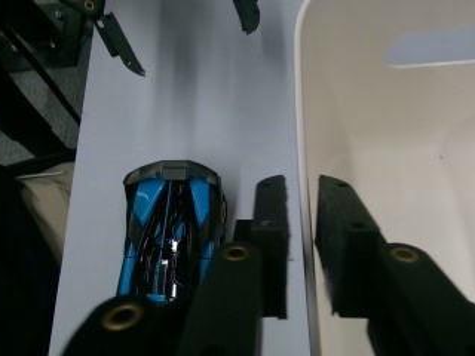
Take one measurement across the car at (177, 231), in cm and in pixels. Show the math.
Physical span ≈ 6.4 cm
Edge pixels: (126, 228), (222, 235)
Span in the image = √((222 − 126)² + (235 − 228)²) = 96 px
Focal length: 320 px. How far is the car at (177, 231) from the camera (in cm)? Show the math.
Depth = focal length × physical span / span in the image = 320 × 6.4 / 96 = 21.3 cm
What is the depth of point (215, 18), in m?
0.309
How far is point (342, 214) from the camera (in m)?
0.078
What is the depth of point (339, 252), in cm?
7.4
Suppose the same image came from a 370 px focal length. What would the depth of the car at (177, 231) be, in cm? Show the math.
Depth = focal length × physical span / span in the image = 370 × 6.4 / 96 = 24.7 cm
